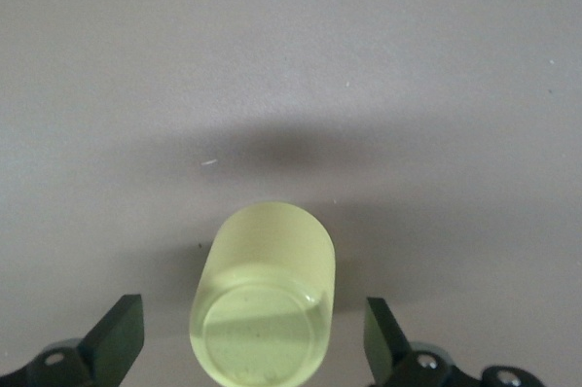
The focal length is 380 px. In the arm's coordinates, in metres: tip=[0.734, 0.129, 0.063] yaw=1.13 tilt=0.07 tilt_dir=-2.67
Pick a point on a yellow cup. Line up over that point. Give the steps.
Yellow cup: pixel (262, 310)
Spot straight below the gripper: (257, 305)
Offset right in the picture ≈ 0.004 m
Offset up in the picture ≈ 0.006 m
Picture right, in the arm's axes = (cos(yaw), sin(yaw)) = (cos(1.13), sin(1.13)) = (0.427, 0.904)
Picture up, in the arm's axes = (-sin(yaw), cos(yaw)) = (-0.904, 0.427)
Move = offset right * picture right + offset up * picture up = 0.004 * (0.427, 0.904) + 0.006 * (-0.904, 0.427) = (-0.004, 0.006) m
Goal = tip + move = (0.734, 0.129) + (-0.004, 0.006) = (0.730, 0.135) m
Length of the move = sqrt((-0.004)^2 + 0.006^2) = 0.007 m
Lined up already (within 0.02 m)? 0.007 < 0.02, so yes
